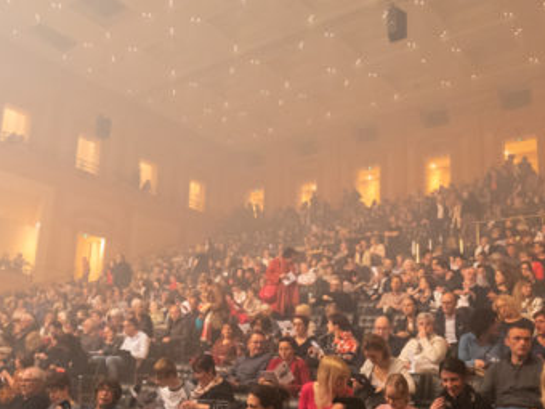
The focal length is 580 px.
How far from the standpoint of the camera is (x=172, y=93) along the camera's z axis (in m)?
18.0

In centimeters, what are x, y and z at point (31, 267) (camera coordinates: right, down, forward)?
(-712, 186, 1667)

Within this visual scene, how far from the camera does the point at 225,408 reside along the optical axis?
4342mm

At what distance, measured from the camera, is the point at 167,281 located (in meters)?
12.6

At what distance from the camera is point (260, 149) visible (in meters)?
20.6

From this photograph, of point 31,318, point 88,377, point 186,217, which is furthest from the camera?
point 186,217

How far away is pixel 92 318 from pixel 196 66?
30.7 feet

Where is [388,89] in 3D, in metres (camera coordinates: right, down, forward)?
(3.35, -3.31, 17.17)

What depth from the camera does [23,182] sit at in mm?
16898

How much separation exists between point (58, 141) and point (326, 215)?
8.69 meters

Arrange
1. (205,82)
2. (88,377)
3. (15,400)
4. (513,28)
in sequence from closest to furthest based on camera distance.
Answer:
(15,400), (88,377), (513,28), (205,82)

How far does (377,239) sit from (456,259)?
330 cm

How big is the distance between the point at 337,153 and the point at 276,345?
13.7 m

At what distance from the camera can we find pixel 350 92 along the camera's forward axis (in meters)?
17.4

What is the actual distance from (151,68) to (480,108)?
9.58 m

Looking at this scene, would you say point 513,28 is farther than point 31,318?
Yes

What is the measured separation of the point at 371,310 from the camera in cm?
775

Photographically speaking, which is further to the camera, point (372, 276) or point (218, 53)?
point (218, 53)

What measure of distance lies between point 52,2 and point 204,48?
3.88m

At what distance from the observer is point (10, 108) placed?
17088mm

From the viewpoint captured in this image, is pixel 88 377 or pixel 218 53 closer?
pixel 88 377

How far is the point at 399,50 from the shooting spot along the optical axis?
1518 cm

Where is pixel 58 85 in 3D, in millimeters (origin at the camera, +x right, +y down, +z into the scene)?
(-6572, -3589, 17733)
